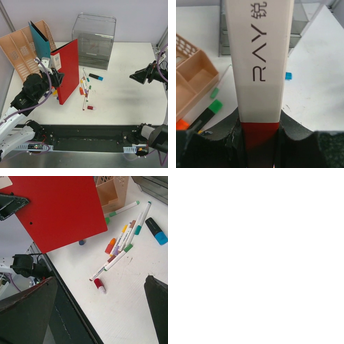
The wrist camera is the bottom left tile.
how far do the fingers have to go forward to get to the blue-capped highlighter at (156,231)
[m]
Around 0.260 meters
How far in front of the end effector tip, along its axis, is the small red marker at (100,285) (m)?
Around 0.168 meters
What left-right shift would put the TCP in line with the small red marker at (100,285) (m)?
0.005 meters left
